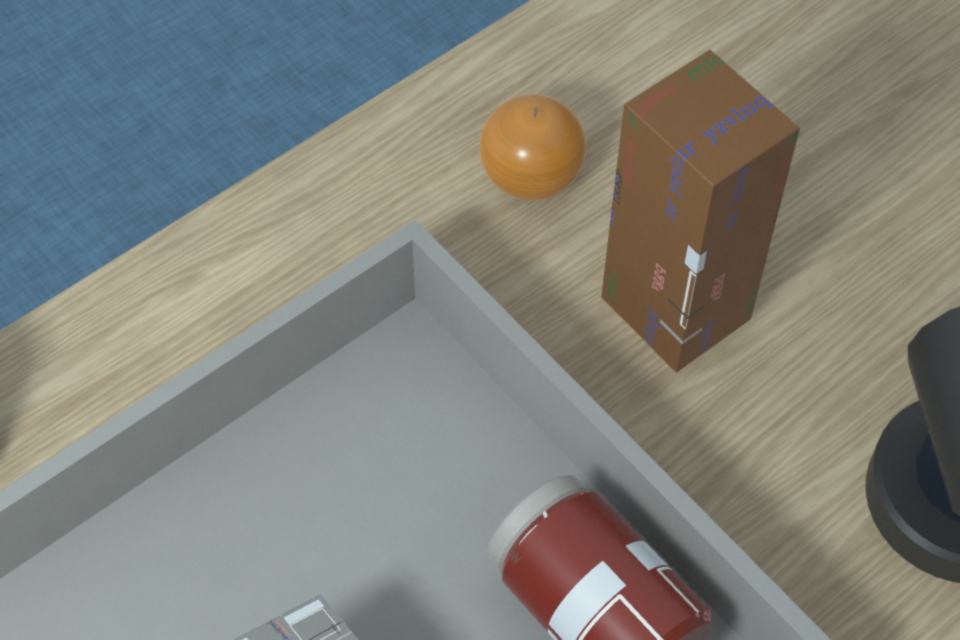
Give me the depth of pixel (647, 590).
around 1013 mm
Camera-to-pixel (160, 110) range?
around 2335 mm
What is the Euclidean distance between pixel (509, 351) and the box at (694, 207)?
around 166 mm
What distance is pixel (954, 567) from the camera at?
around 1087 mm
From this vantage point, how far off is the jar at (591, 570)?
around 1020 mm
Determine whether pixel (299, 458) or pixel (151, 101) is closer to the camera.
pixel (299, 458)
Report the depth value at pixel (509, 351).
around 1128 mm
